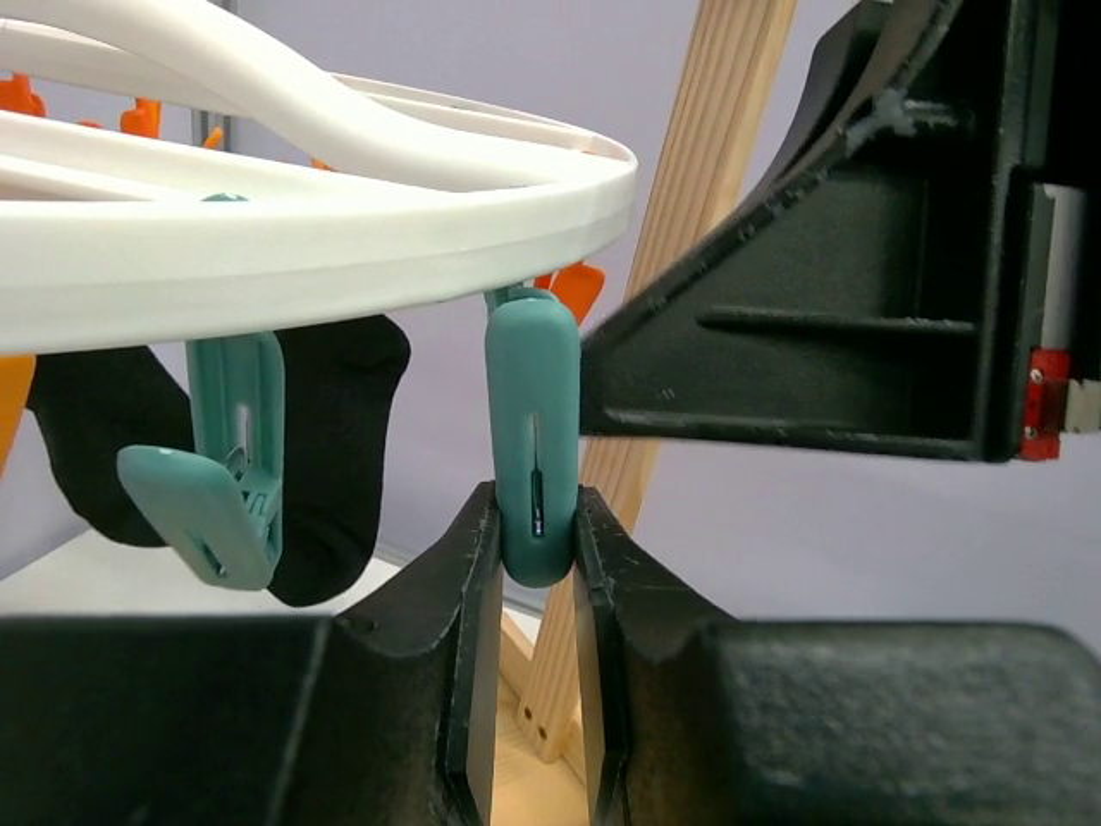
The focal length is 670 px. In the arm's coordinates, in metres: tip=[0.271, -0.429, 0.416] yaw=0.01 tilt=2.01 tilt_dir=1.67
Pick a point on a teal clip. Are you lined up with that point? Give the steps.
Teal clip: at (534, 339)
Where the gripper would land, going straight down: (544, 506)
Gap right in the picture ≈ -0.010 m
Gap up in the picture ≈ -0.024 m (measured in the arm's xy plane; from this camera angle, the point appears above the landing spot)
Picture right, in the arm's axes = (cos(yaw), sin(yaw)) = (cos(0.01), sin(0.01)) = (1.000, 0.010)
Picture up, in the arm's axes = (-sin(yaw), cos(yaw)) = (-0.010, 1.000)
Move = gap right * picture right + gap up * picture up = -0.010 * (1.000, 0.010) + (-0.024) * (-0.010, 1.000) = (-0.010, -0.024) m
Target = tip + move = (0.271, -0.429) + (-0.010, -0.024) = (0.261, -0.453) m
Distance to move = sqrt((-0.010)^2 + (-0.024)^2) = 0.026 m
Lined up (within 0.02 m)? 0.026 >= 0.02, so no
